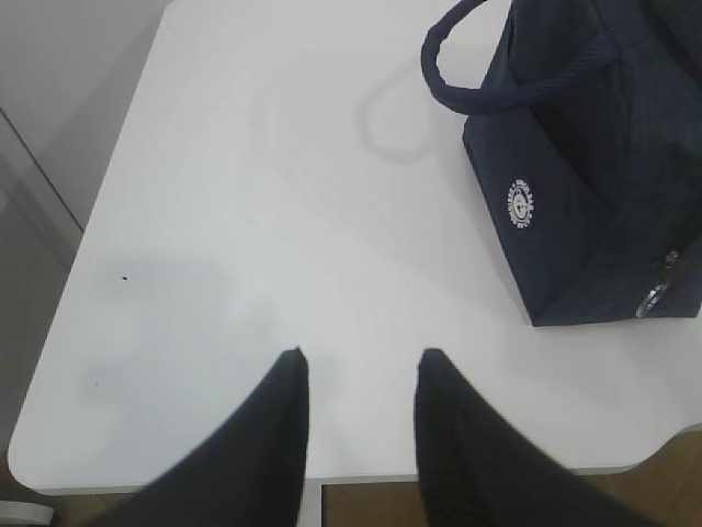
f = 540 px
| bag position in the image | (582,176) |
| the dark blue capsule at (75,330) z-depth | not visible |
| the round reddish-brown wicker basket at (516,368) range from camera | not in frame |
